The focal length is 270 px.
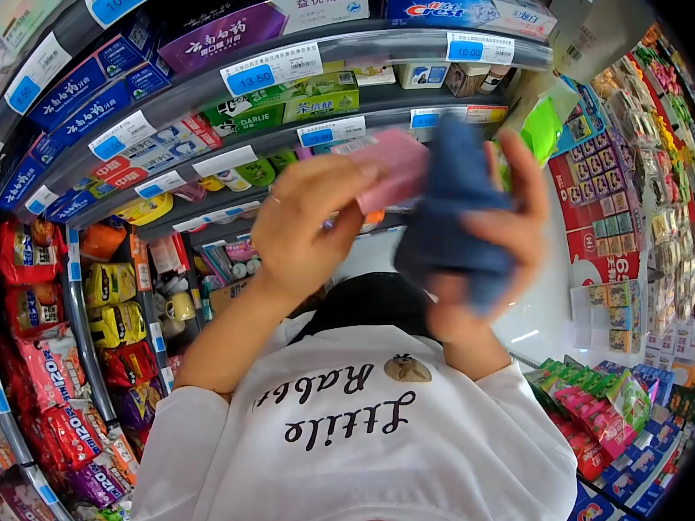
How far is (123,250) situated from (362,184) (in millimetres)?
903

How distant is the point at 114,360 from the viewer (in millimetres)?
524

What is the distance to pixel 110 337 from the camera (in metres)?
0.52

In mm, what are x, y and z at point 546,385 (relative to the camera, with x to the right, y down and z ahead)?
(696, 416, 671)

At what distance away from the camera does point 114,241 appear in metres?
0.64

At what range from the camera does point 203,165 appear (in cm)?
35.2

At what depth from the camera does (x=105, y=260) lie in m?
0.65

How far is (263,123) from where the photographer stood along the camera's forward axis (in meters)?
0.33

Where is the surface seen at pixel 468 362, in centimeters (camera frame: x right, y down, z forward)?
(13.9, 11.3, 27.2)

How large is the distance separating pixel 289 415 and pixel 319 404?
33 mm

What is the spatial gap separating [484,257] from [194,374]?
30.2cm

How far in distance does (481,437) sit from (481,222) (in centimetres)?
19.0

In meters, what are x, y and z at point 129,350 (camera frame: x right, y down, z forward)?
(-0.634, 0.270, 0.581)

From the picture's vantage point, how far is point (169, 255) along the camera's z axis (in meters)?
0.93

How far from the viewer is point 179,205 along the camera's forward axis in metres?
0.60

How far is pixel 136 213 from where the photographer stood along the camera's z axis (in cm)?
52.8
